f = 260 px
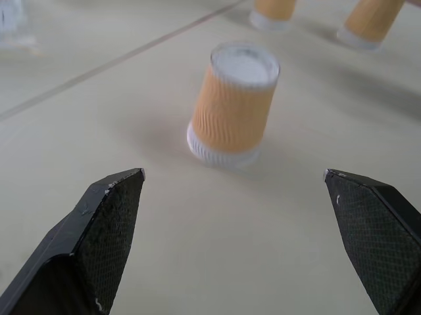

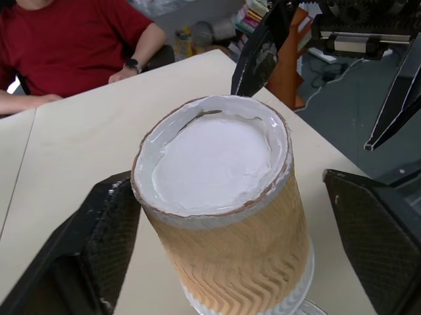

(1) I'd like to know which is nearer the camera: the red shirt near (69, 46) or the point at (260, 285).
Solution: Closer: the point at (260, 285)
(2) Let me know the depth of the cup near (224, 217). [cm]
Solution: I'd say 6.5 cm.
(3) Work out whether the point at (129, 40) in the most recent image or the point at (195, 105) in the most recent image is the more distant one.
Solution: Farther: the point at (129, 40) in the most recent image
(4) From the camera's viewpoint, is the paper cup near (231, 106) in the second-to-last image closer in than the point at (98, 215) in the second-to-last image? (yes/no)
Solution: no
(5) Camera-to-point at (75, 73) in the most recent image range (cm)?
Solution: Roughly 83.3 cm from the viewpoint.
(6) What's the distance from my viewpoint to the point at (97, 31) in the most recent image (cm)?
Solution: 82.9 cm or so.
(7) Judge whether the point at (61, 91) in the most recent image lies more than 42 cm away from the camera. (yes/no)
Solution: yes
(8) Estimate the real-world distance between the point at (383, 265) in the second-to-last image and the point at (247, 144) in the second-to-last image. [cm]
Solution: Around 17.0 cm, point to point.
